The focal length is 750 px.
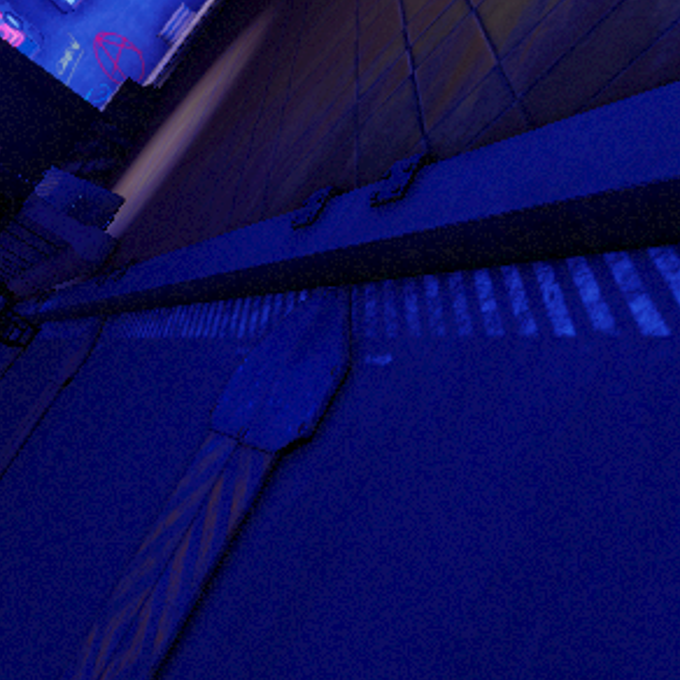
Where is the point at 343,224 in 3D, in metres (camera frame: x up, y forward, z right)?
(0.50, 3.32, 0.04)

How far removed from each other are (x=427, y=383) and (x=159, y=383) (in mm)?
2842

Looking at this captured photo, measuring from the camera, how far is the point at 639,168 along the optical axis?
69.7 inches

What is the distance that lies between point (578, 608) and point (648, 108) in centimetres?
130

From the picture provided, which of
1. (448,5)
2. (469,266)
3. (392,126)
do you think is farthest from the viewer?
(448,5)

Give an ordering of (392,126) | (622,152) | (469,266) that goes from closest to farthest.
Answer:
(622,152) → (469,266) → (392,126)

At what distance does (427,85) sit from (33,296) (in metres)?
12.2

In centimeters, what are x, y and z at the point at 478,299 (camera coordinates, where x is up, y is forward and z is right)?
(13, 234, 45)

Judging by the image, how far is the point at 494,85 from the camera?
9.70 feet

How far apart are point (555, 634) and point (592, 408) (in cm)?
52

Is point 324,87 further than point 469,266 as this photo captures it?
Yes

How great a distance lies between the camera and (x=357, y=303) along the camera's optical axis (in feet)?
10.2

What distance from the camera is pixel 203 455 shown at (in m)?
3.42

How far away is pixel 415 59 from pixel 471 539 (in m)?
3.07

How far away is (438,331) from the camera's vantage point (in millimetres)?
2427

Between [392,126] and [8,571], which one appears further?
[8,571]

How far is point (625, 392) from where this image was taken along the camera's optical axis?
62.8 inches

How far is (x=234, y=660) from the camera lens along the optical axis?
7.59 feet

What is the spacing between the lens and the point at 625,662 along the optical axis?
1242mm

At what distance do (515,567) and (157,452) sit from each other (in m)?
2.79

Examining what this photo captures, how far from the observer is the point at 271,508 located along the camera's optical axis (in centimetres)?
268

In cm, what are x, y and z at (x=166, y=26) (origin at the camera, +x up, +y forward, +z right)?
(1625, 4115, -853)

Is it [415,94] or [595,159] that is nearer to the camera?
[595,159]
